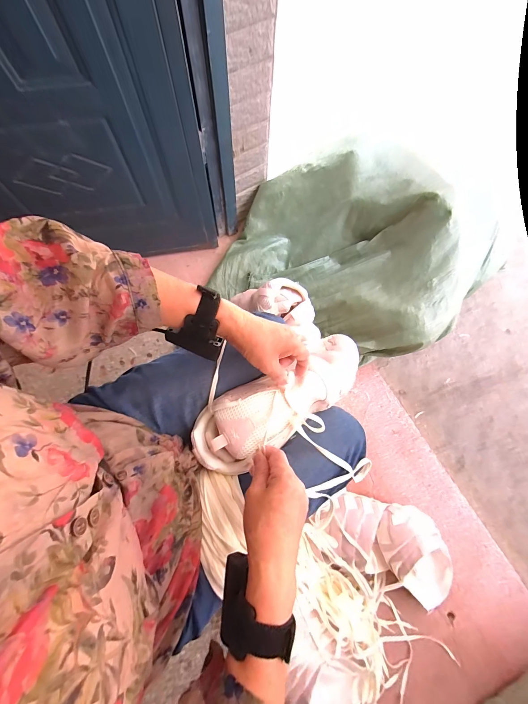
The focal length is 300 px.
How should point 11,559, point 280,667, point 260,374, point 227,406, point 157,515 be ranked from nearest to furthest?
point 11,559 < point 280,667 < point 157,515 < point 227,406 < point 260,374

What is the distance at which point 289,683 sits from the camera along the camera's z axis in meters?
0.63

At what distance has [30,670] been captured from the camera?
0.14 m

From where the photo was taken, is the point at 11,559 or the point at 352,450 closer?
the point at 11,559

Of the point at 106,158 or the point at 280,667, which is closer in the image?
the point at 280,667

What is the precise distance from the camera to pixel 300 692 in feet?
2.04

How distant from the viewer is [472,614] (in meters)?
0.79

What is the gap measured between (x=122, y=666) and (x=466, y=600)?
1015mm

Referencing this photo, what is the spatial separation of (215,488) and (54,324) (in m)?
0.28

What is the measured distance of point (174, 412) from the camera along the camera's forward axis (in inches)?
16.41

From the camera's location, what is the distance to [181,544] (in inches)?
12.35

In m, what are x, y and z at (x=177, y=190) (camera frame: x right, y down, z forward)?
(-0.230, -0.431, 0.794)

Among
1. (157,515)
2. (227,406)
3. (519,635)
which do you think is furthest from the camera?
(519,635)

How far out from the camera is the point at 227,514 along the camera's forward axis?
0.38 m

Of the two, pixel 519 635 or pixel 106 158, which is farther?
pixel 519 635

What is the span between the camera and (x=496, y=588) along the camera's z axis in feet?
2.67

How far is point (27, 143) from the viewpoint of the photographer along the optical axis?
1.949 feet

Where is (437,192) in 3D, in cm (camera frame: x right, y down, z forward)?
(44.3, -40.6, 75.8)

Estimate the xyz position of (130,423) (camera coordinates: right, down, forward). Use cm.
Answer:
(-16.8, 9.1, 37.5)

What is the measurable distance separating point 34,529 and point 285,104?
1272 millimetres

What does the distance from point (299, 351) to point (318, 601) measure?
0.71 m

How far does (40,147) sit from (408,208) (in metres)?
0.87

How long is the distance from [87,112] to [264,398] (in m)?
0.65
